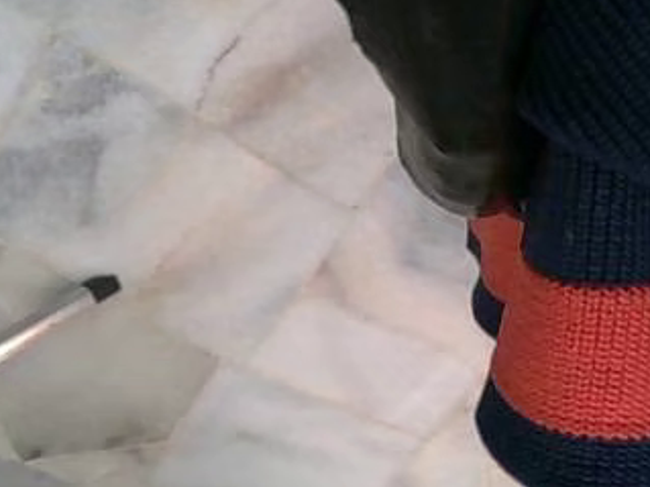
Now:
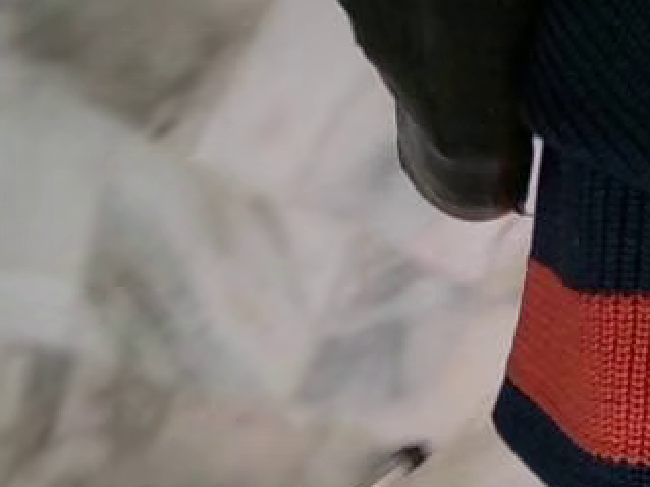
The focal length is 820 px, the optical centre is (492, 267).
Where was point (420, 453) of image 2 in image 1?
[110, 285]
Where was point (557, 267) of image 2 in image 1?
on the gripper
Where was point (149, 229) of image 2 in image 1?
out of view
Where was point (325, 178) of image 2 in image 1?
out of view
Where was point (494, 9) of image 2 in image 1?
on the gripper
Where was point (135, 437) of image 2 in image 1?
out of view
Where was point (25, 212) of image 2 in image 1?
out of view
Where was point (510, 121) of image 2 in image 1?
on the gripper
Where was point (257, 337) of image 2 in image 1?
out of view
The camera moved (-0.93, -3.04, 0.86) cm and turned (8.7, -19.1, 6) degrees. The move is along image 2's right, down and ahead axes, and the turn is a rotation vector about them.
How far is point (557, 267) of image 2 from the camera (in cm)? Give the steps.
Same point in image 1: it moves with the camera, so can't triangulate
Estimated depth ≈ 6.9 cm
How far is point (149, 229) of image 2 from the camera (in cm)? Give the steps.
Same point in image 1: out of view, so can't triangulate
Estimated depth ≈ 98.7 cm
